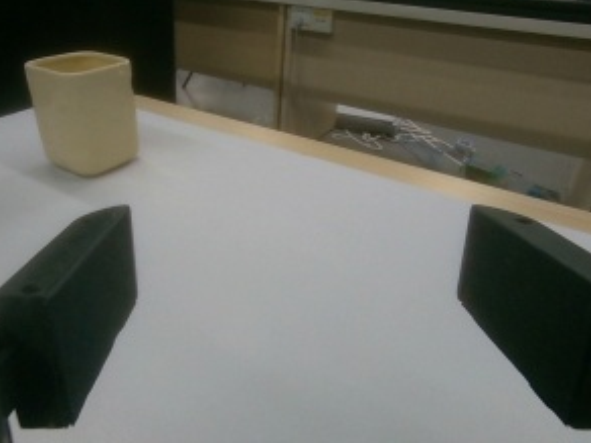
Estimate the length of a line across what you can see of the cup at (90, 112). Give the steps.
Physical size ~ 9.6 cm
Opposite edges: (37, 122), (135, 105)
Size in pixels = sqrt((135 - 37)**2 + (122 - 105)**2) = 99 px
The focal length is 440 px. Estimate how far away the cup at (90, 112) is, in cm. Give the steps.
Depth = focal length * physical size / size in pixels = 440 * 9.6 / 99 = 42.7 cm
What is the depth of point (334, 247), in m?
0.363
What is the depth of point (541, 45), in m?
1.282
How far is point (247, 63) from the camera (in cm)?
180.2
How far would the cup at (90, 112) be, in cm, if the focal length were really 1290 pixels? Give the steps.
Depth = focal length * physical size / size in pixels = 1290 * 9.6 / 99 = 125.1 cm
